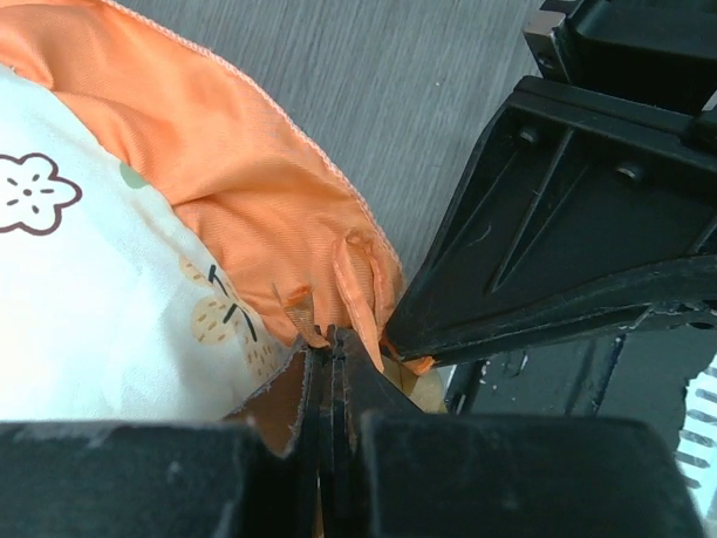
camera distance: the point at (198, 290) less than the orange ruffle at (287, 213)?

Yes.

how far away is the orange ruffle at (287, 213) from the point at (702, 184)

The point at (702, 184) and the orange ruffle at (287, 213) sit about 10.8 cm from each other.

Depth difference? the point at (449, 226) vs. the point at (114, 310).

Subtracting the depth of the point at (114, 310) from that of the point at (449, 226) gives 2.9 cm.

Between the point at (202, 332) and the point at (393, 47), which is nearer the lens?

Between the point at (393, 47) and the point at (202, 332), the lens is nearest to the point at (202, 332).

